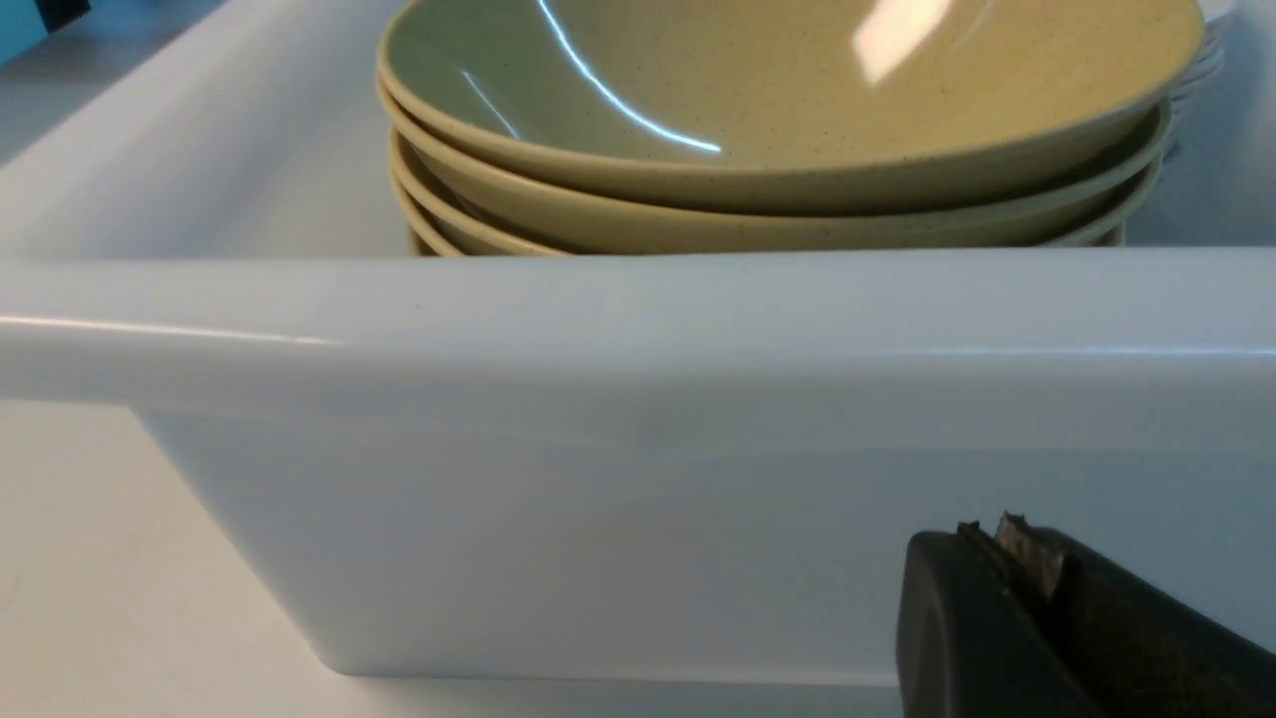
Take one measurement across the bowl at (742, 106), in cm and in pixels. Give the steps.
Real span ≈ 15.9 cm
Edge pixels: (406, 107), (1149, 107)
Span in the image = 1149 - 406 = 743 px
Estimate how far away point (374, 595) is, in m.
0.206
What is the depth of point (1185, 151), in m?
0.403
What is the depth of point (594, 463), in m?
0.166
